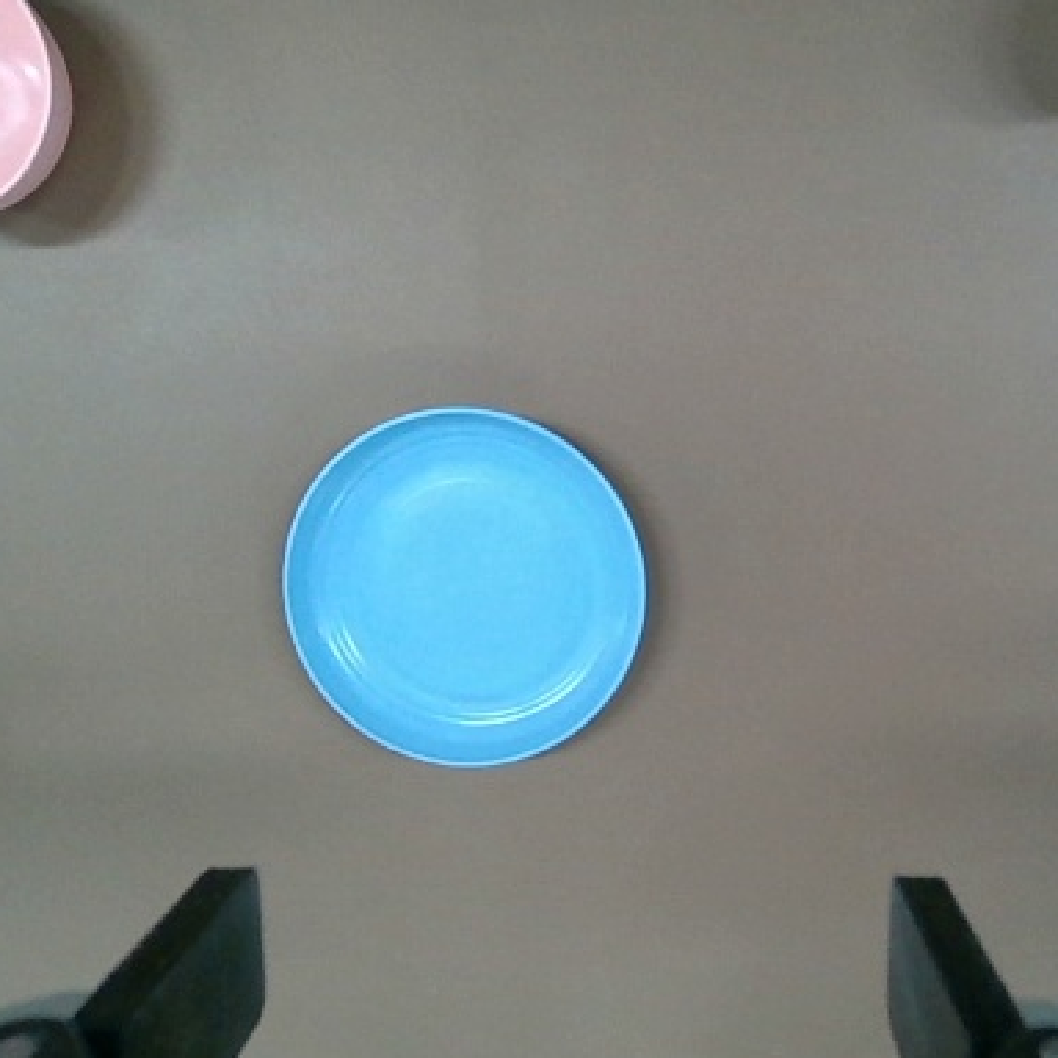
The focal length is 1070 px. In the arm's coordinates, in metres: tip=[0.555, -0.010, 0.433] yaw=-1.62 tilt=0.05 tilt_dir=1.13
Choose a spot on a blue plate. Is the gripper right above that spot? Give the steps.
Blue plate: pixel (462, 575)
Where the gripper would land: (669, 545)
Offset right in the picture ≈ -0.115 m
Offset up in the picture ≈ -0.016 m
Picture right, in the arm's axes = (cos(yaw), sin(yaw)) = (cos(-1.62), sin(-1.62)) = (-0.049, -0.999)
Picture up, in the arm's axes = (-sin(yaw), cos(yaw)) = (0.999, -0.049)
Move = offset right × picture right + offset up × picture up = -0.115 × (-0.049, -0.999) + (-0.016) × (0.999, -0.049) = (-0.010, 0.116) m
Target = tip + move = (0.555, -0.010) + (-0.010, 0.116) = (0.545, 0.106) m
Distance to move = √((-0.010)² + 0.116²) = 0.116 m
Lined up (within 0.02 m)? 0.116 ≥ 0.02, so no
